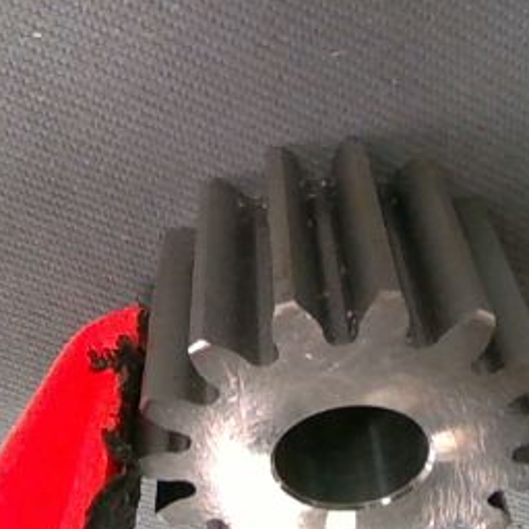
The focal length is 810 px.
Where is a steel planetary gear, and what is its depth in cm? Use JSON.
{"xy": [350, 391], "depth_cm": 7.3}
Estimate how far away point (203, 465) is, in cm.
7.8
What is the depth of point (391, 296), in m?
0.068
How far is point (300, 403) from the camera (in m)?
0.074
